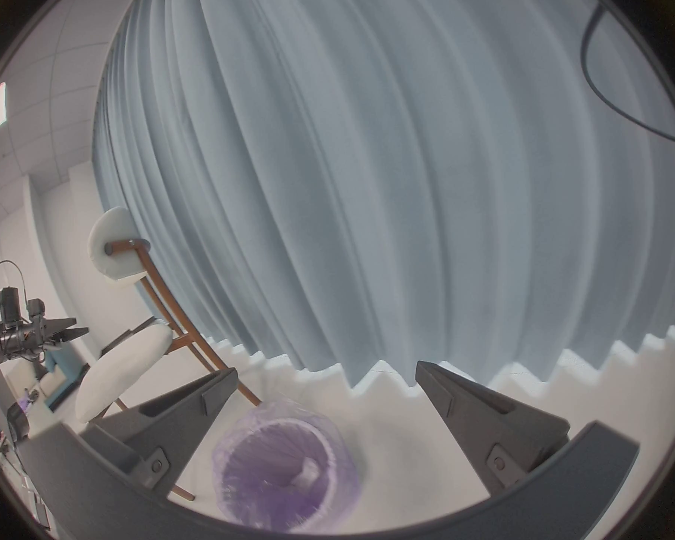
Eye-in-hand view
Q1. Can you estimate how far the point at (309, 261) is from the point at (254, 215)? Report lengths in centimetres. Just the number.
A1. 20.6

Q2. Tell me how far into the scene the point at (273, 138) sits, measured from the camera. Report lengths in centimetres. Just the number.
A2. 35.3

Q3. Let me know the depth of the point at (251, 104). Report lengths in centimetres. Just the number.
A3. 31.0

Q4. Guess how far the point at (309, 261) is from the lens. Report lengths in centimetres. Just the number.
A4. 43.7

